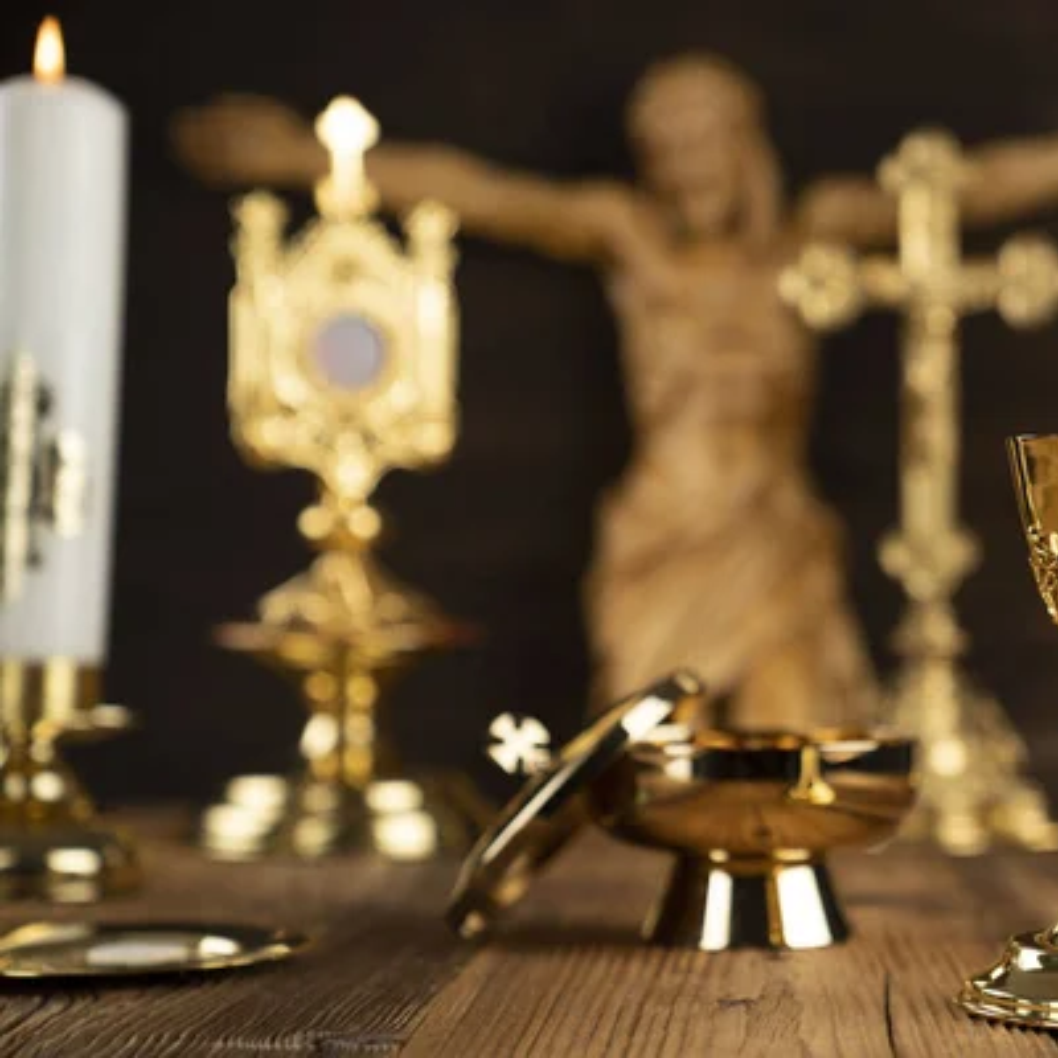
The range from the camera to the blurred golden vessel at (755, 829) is 1.4 meters.
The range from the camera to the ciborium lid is 1.3 meters.
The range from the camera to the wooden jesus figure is 2.1 meters.
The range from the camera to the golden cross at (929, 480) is 2.0 meters.
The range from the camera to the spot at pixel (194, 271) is 2.3 meters.
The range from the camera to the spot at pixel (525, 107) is 2.3 meters.
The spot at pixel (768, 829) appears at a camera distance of 1.4 meters.
